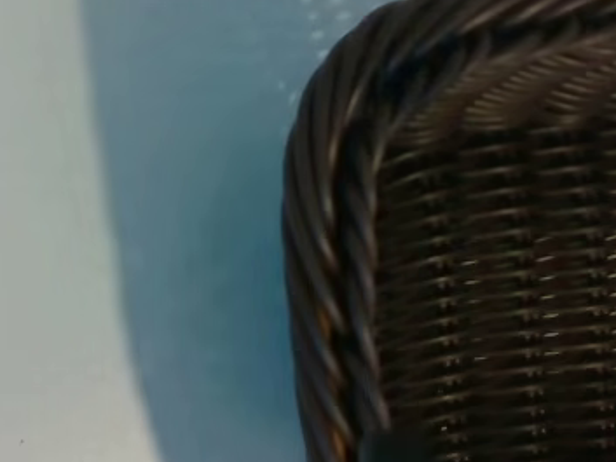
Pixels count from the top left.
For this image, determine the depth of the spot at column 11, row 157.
That's 201 millimetres.
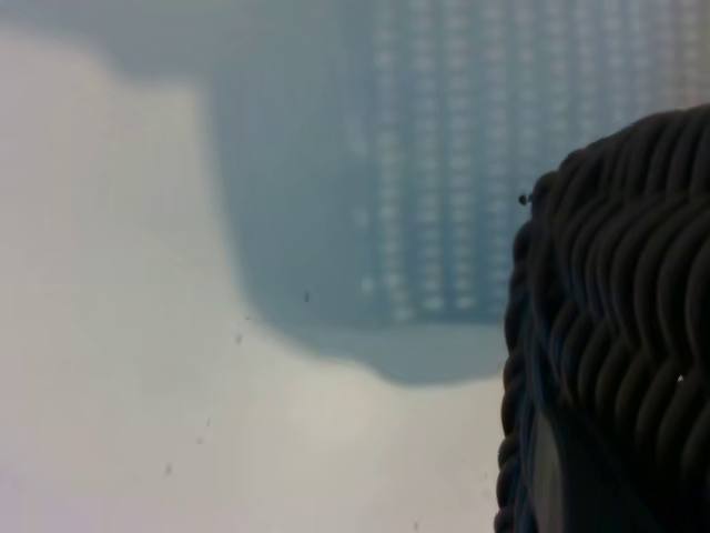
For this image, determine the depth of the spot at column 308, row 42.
That's 164 millimetres.
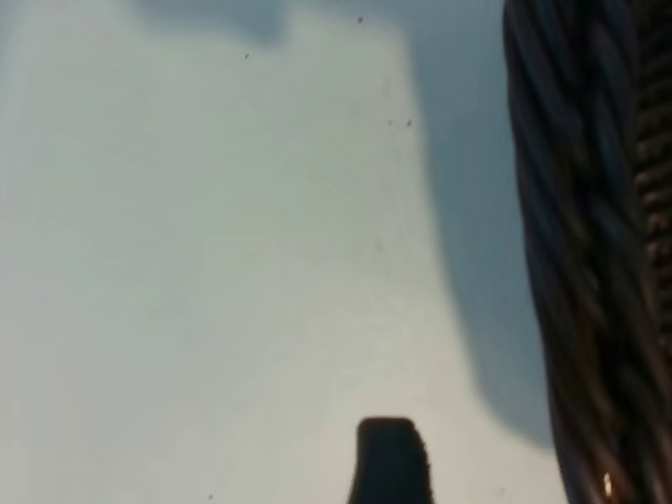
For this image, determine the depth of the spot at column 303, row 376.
That's 222 millimetres.
